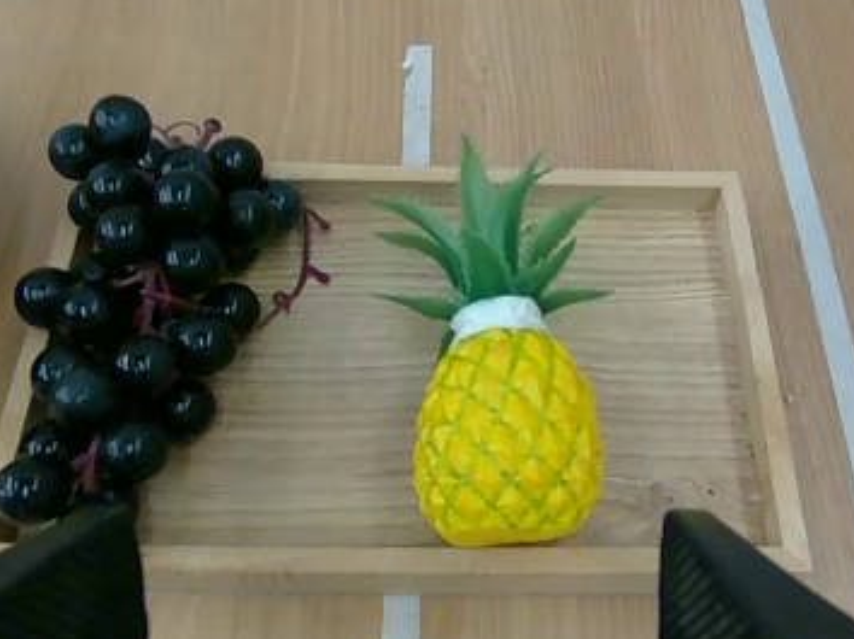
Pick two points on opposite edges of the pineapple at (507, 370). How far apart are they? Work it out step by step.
True span ≈ 13.0 cm
Edges: (473, 149), (535, 542)
Span in pixels = √((535 − 473)² + (542 − 149)²) = 398 px
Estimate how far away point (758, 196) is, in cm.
39.9
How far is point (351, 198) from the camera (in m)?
0.372
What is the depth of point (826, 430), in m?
0.343
